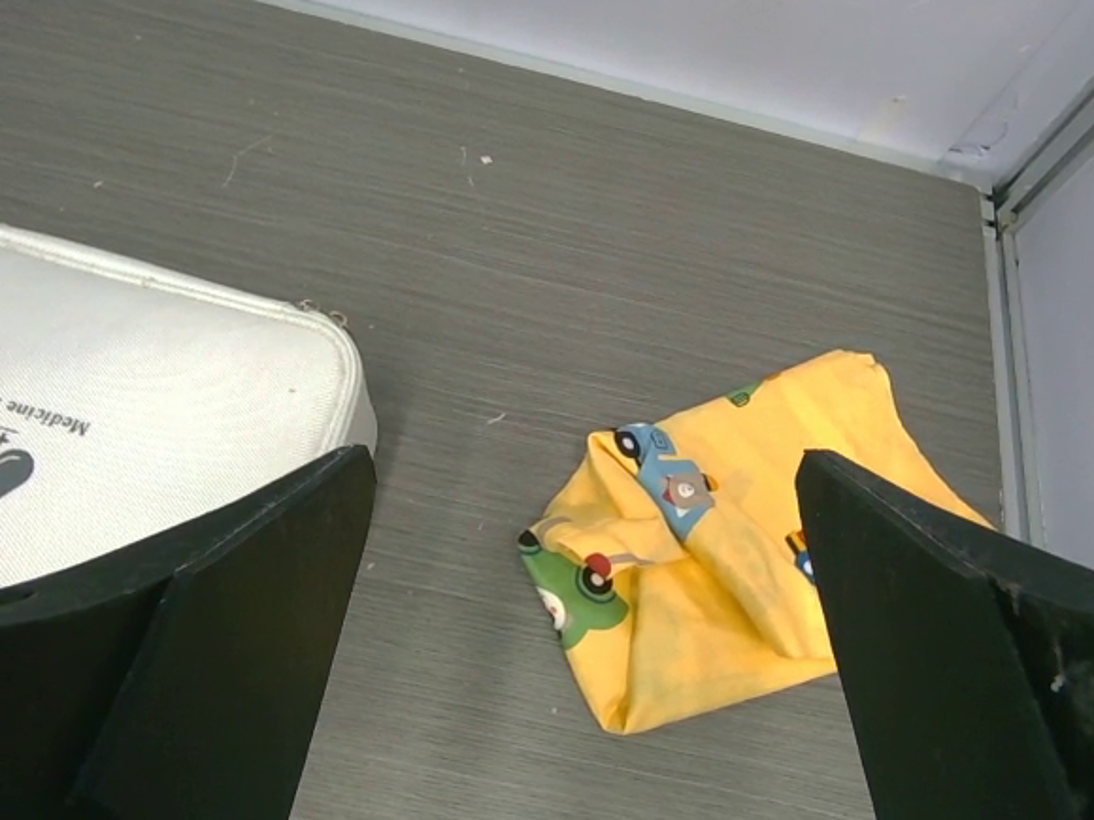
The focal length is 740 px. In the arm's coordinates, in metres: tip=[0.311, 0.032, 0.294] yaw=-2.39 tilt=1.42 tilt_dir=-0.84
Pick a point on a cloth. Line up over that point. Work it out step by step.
Cloth: pixel (668, 566)
Spot straight below the gripper: (509, 682)
Gap right in the image ≈ 0.082 m
Gap up in the image ≈ 0.058 m
Image right, in the arm's axes = (cos(yaw), sin(yaw)) = (cos(-2.39), sin(-2.39)) = (-0.731, -0.683)
Image up, in the arm's axes = (-sin(yaw), cos(yaw)) = (0.683, -0.731)
Move = gap right × image right + gap up × image up = 0.082 × (-0.731, -0.683) + 0.058 × (0.683, -0.731) = (-0.020, -0.098) m
Goal = tip + move = (0.311, 0.032) + (-0.020, -0.098) = (0.291, -0.066) m
Length of the move = √((-0.020)² + (-0.098)²) = 0.100 m
Lined up to begin with (within 0.02 m)? 0.100 ≥ 0.02, so no
